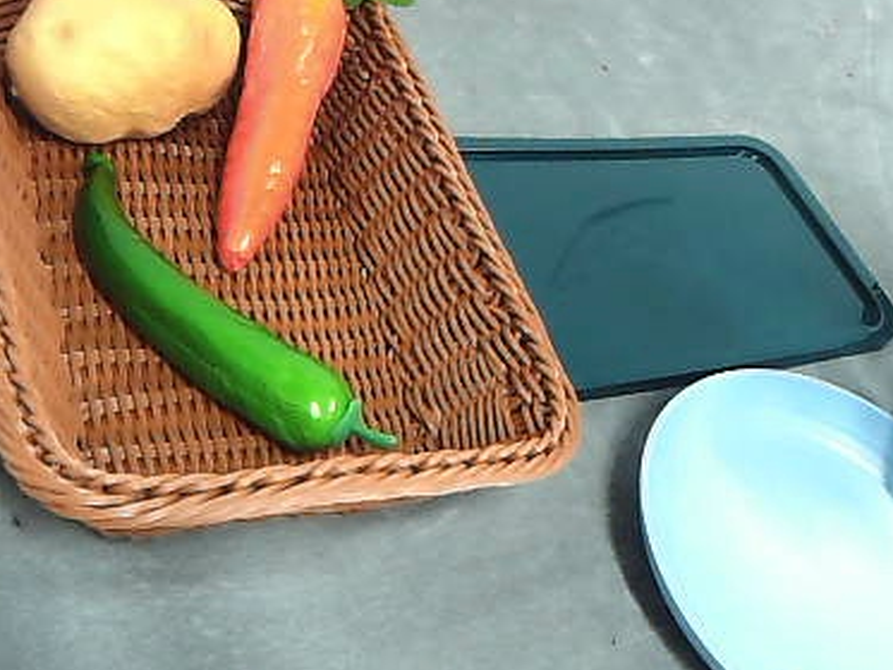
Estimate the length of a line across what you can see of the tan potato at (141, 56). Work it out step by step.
Real size ≈ 8.6 cm
Edges: (5, 56), (238, 56)
Size in the image = 238 − 5 = 233 px
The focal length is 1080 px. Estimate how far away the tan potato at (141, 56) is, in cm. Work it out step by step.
Depth = focal length × real size / size in the image = 1080 × 8.6 / 233 = 39.9 cm
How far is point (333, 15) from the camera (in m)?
0.451
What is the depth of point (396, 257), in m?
0.454
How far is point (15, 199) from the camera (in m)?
0.385
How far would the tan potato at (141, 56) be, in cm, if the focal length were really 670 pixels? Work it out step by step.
Depth = focal length × real size / size in the image = 670 × 8.6 / 233 = 24.7 cm
